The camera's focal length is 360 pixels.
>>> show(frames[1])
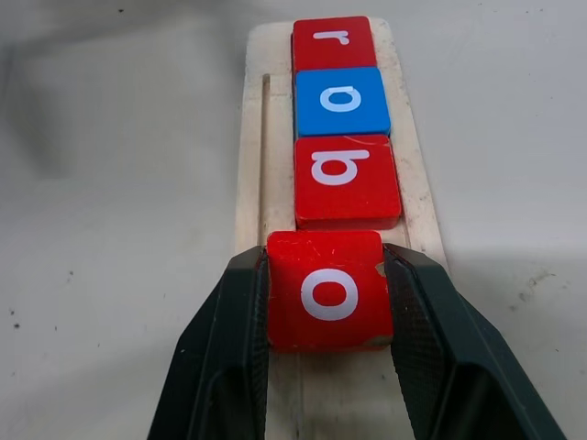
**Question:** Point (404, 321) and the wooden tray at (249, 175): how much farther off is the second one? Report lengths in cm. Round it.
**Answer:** 4 centimetres

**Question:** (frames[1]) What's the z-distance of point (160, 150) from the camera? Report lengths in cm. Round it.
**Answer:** 13 centimetres

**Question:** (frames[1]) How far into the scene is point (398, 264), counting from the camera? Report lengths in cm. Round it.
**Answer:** 8 centimetres

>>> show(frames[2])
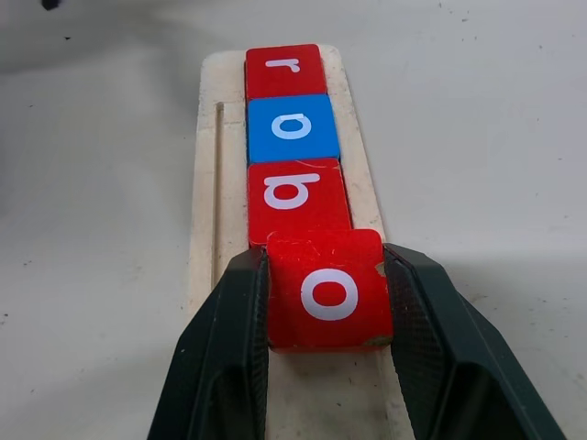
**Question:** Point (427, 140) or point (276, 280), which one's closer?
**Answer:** point (276, 280)

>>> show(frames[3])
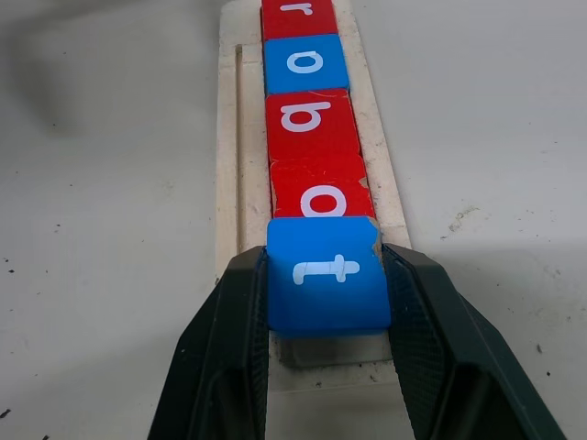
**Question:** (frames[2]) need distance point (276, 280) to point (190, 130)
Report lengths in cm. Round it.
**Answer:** 8 centimetres

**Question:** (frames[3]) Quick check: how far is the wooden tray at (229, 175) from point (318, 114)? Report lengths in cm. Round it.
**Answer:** 4 centimetres

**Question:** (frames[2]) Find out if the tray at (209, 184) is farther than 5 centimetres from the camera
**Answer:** yes

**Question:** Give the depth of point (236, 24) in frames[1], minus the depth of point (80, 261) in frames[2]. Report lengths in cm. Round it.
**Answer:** 5 centimetres

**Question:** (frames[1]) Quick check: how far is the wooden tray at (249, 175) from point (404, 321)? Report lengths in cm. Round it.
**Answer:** 7 centimetres

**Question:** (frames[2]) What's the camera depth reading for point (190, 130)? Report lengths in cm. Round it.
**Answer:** 14 centimetres

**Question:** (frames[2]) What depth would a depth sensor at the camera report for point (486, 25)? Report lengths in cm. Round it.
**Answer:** 17 centimetres

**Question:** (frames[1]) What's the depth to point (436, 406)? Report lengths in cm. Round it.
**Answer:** 6 centimetres

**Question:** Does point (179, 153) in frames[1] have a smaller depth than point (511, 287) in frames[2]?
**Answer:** no

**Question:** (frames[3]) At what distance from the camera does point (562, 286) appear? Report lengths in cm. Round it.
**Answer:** 11 centimetres

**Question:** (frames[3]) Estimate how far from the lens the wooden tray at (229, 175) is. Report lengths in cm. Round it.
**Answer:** 13 centimetres

